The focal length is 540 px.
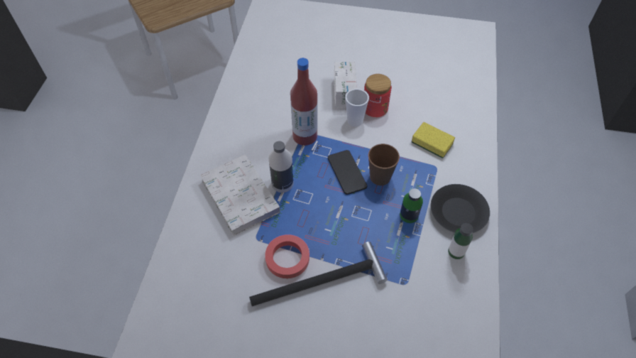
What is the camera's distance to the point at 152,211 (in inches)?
95.03

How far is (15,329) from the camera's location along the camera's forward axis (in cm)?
210.6

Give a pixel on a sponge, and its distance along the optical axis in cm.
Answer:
[433,139], 160.1 cm

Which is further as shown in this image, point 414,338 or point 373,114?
point 373,114

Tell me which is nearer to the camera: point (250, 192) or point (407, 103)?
point (250, 192)

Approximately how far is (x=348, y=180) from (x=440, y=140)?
11.91 inches

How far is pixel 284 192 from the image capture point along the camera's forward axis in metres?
1.531

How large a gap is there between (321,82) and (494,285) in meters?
0.834

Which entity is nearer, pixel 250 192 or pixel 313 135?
pixel 250 192

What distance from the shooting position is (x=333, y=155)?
5.234 feet

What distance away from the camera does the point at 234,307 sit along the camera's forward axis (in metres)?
1.337

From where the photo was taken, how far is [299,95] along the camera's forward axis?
1466mm

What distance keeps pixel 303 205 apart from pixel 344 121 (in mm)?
331

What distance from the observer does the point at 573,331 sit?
2103mm

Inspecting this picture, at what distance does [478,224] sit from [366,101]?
0.471 meters

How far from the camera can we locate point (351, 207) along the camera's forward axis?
1504 mm

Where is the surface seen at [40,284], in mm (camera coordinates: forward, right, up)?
(2214, -1134, -431)

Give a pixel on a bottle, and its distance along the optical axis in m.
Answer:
[304, 106], 1.486 m

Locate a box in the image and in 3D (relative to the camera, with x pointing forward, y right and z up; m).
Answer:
[343,82], at (1.672, 0.080, 0.299)

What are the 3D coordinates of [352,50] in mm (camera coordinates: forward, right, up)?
(1866, 119, 442)
